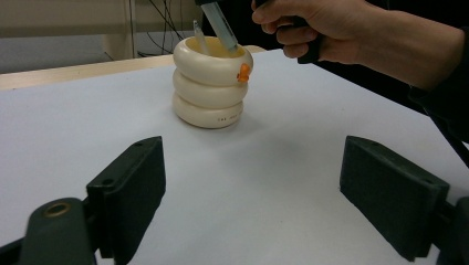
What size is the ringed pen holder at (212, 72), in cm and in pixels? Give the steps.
True size ~ 9.4 cm
Opposite edges: (172, 80), (246, 83)
Apparent size = sqrt((246 - 172)**2 + (83 - 80)**2) = 74 px
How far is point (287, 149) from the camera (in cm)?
32.4
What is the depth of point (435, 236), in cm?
6.6
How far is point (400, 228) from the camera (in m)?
0.073
